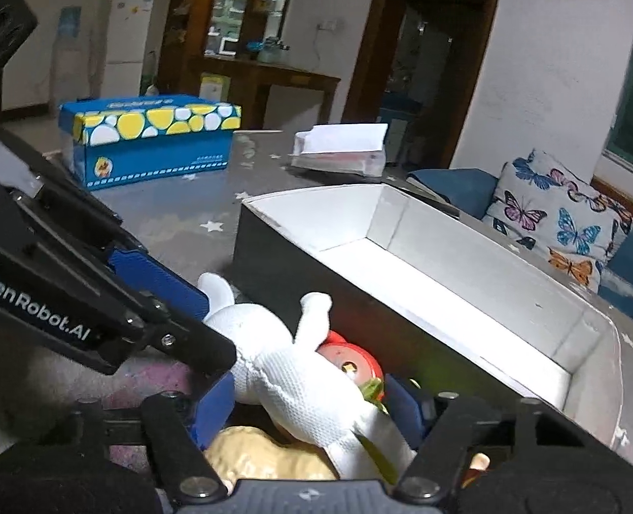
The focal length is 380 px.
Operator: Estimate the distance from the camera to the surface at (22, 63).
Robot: about 8.8 feet
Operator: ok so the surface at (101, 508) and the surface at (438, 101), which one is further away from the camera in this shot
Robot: the surface at (438, 101)
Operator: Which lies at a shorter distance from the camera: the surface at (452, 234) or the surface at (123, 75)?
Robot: the surface at (452, 234)
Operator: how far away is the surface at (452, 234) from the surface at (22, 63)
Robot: about 14.8 feet
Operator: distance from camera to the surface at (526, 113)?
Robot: about 5.7 feet
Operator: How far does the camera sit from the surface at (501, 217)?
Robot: about 5.0 feet
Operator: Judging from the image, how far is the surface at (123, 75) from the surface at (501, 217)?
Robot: about 12.8 feet
